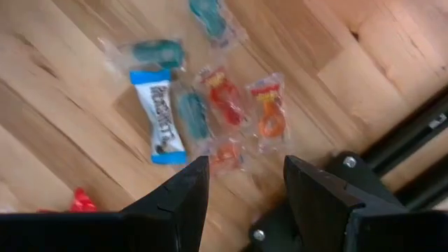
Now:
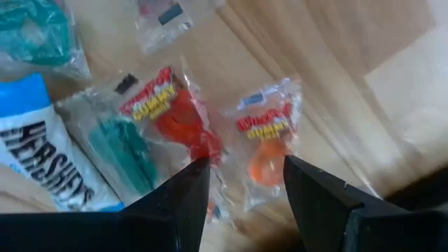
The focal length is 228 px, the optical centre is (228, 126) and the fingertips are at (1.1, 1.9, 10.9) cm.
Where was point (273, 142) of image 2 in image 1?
[270, 104]
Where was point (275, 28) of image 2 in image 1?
[267, 50]
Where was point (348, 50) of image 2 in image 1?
[304, 61]
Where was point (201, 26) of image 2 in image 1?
[235, 50]
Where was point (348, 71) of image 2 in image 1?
[307, 71]
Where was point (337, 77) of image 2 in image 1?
[302, 74]
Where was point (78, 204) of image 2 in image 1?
[167, 138]
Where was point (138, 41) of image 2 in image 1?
[210, 55]
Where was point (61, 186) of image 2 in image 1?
[165, 122]
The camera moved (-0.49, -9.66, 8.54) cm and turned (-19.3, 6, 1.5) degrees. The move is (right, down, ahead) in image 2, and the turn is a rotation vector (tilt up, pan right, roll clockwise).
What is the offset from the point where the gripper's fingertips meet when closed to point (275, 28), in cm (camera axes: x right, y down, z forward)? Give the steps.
Match in image 1: (267, 50)
Lens distortion: small
With the camera's turn undone = (267, 50) rotated by (19.3, -6, -1.5) degrees = (244, -50)
Shift in y = -50 − 28 = -78 px
Pixels from centre = -50 − 126 = -176 px
Depth = (focal length × move down − pixels from centre × move ahead) / shift = (228 × (-9.66) − (-176) × 8.54) / (-78) = (-2202.48 − (-1503.04)) / (-78) = -699.44 / (-78) = 9.0 cm
Right of the camera = (x − centre x) × depth / focal length = (275 − 228) × 9.0 / 228 = 1.9 cm
Down from the camera = (y − centre y) × depth / focal length = (28 − 126) × 9.0 / 228 = -3.9 cm
From the fingertips = (right, down, depth) − fingertips = (1.9, -3.9, 9.0) − (1.1, 1.9, 10.9) = (0.8, -5.8, -1.9) cm
Is that point where the fingertips would close? no
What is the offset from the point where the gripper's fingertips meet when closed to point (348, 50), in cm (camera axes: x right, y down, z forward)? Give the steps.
Match in image 1: (304, 61)
Lens distortion: small
With the camera's turn undone = (304, 61) rotated by (19.3, -6, -1.5) degrees = (286, -33)
Shift in y = -33 − 50 = -83 px
Pixels from centre = -33 − 126 = -159 px
Depth = (focal length × move down − pixels from centre × move ahead) / shift = (228 × (-9.66) − (-159) × 8.54) / (-83) = (-2202.48 − (-1357.86)) / (-83) = -844.62 / (-83) = 10.2 cm
Right of the camera = (x − centre x) × depth / focal length = (348 − 228) × 10.2 / 228 = 5.4 cm
Down from the camera = (y − centre y) × depth / focal length = (50 − 126) × 10.2 / 228 = -3.4 cm
From the fingertips = (right, down, depth) − fingertips = (5.4, -3.4, 10.2) − (1.1, 1.9, 10.9) = (4.3, -5.3, -0.7) cm
Is that point where the fingertips would close? no
